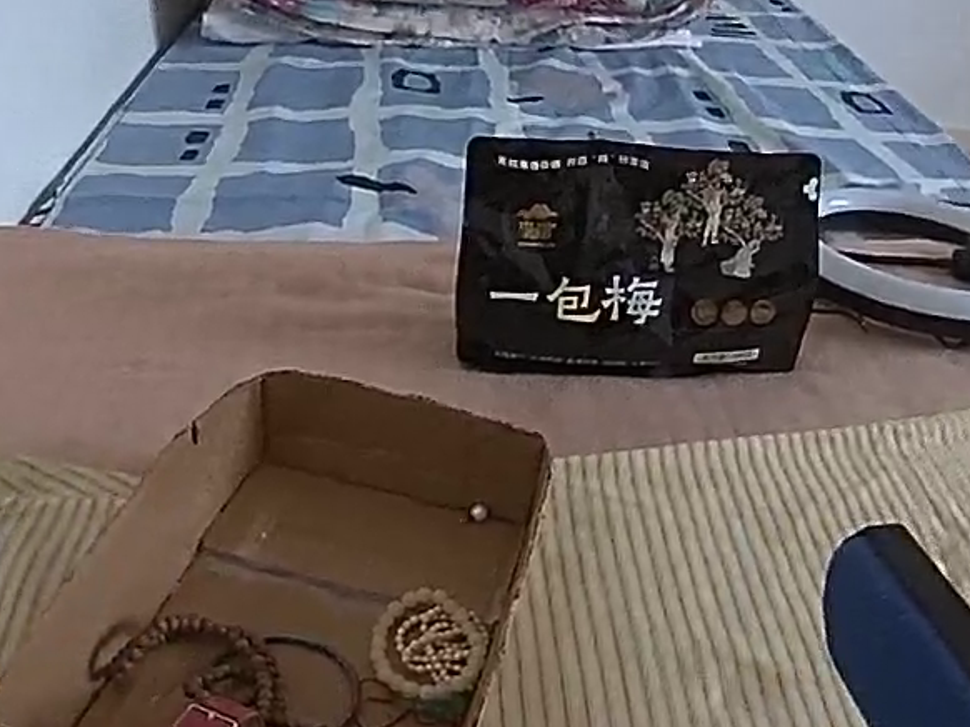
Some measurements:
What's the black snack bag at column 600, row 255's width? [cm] Best guess: 14.6 centimetres.
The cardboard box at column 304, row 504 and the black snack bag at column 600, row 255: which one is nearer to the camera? It's the cardboard box.
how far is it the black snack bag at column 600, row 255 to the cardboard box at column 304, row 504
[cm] I'd say 24.6 centimetres.
